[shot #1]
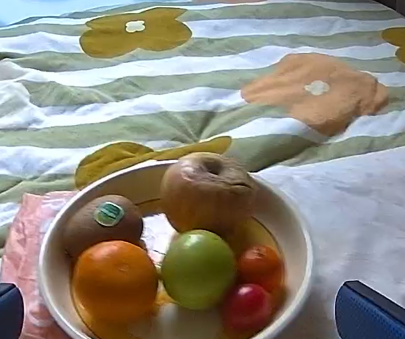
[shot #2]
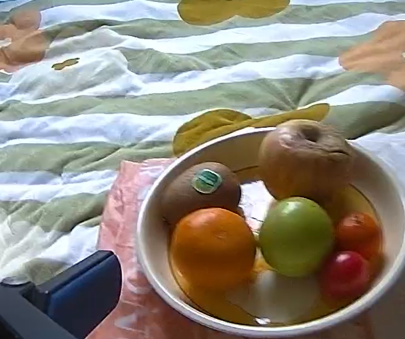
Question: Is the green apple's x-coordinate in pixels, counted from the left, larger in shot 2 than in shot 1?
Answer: yes

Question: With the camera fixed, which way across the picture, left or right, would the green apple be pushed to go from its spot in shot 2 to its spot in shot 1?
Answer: left

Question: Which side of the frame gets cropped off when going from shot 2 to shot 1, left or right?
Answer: left

